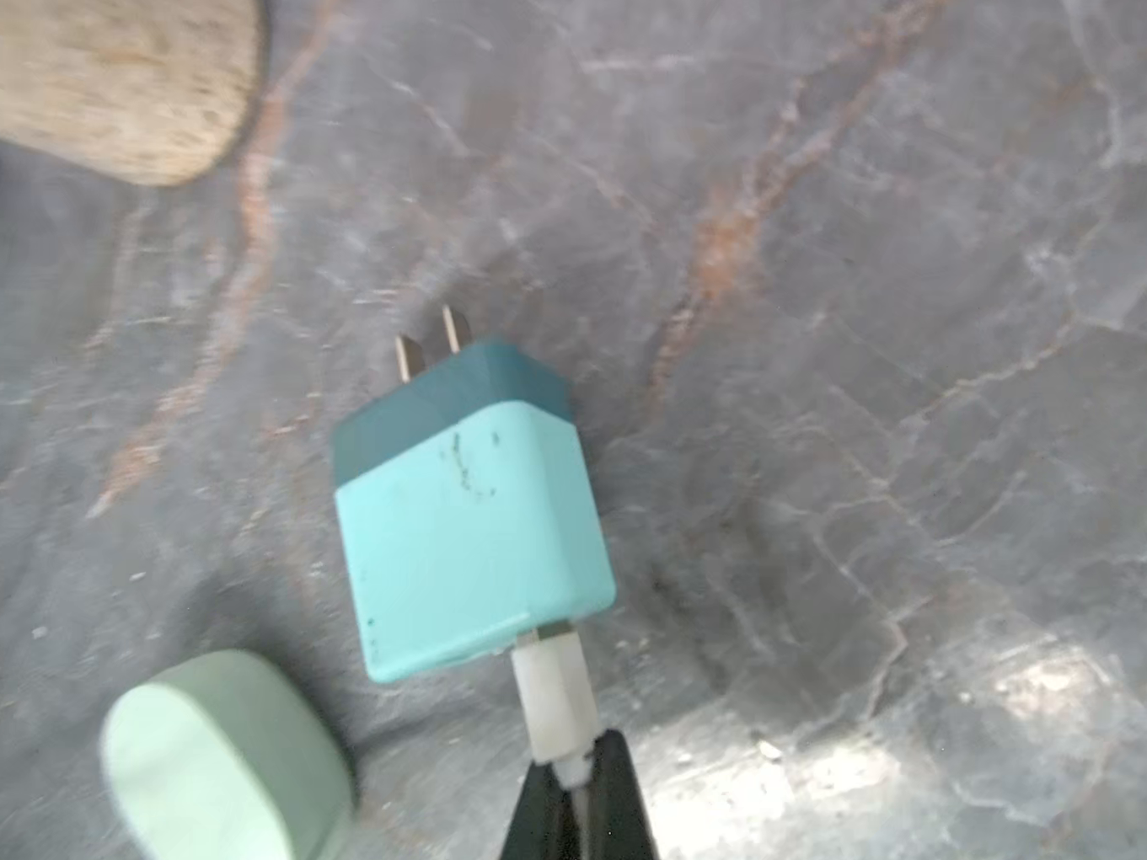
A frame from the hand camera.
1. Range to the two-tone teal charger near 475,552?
8.7 cm
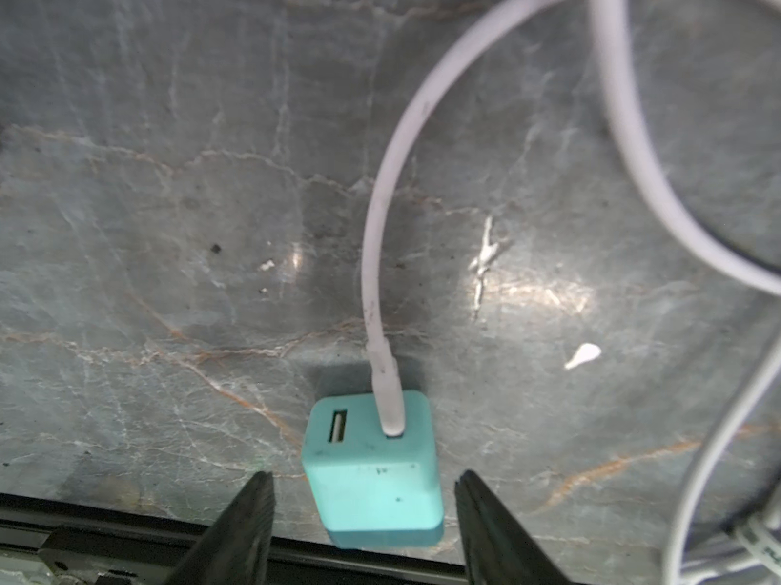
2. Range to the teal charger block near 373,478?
9.5 cm
